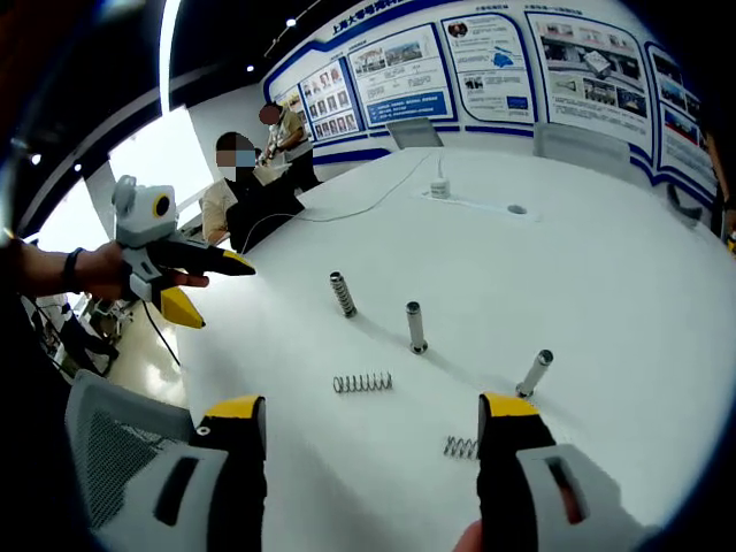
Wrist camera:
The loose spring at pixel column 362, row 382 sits 0.211 meters from the camera.
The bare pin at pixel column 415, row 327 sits 0.200 meters from the camera.
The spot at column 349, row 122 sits 2.594 meters from the camera.
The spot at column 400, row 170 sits 0.732 meters from the camera.
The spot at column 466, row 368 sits 0.196 meters from the camera.
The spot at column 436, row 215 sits 0.427 meters from the camera.
